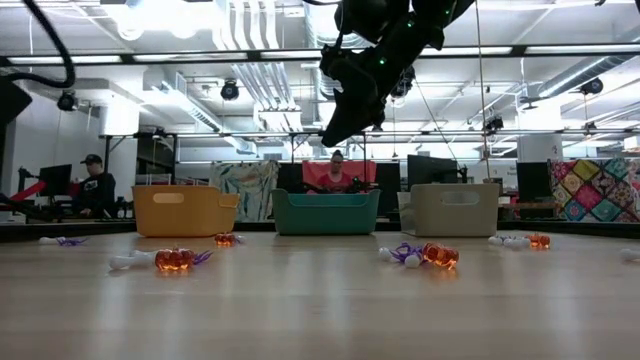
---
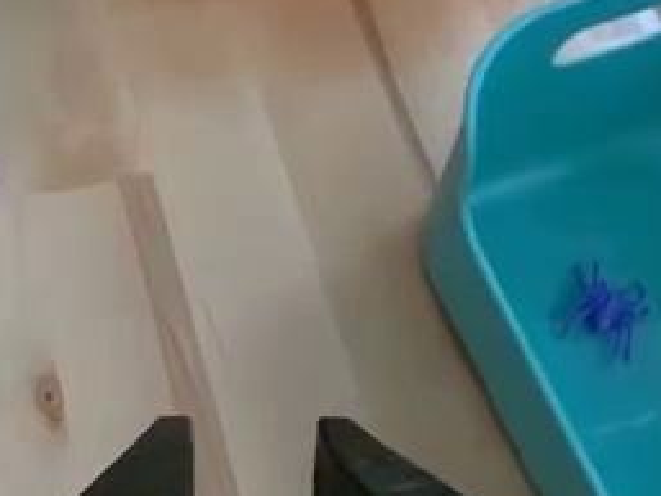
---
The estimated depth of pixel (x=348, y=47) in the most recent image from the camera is 0.311 meters.
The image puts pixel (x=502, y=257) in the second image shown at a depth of 0.285 meters.
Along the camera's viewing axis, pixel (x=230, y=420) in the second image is 0.244 meters out.
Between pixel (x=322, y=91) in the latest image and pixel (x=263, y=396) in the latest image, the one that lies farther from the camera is pixel (x=322, y=91) in the latest image.
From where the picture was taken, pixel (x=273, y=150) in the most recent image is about 0.286 meters away.
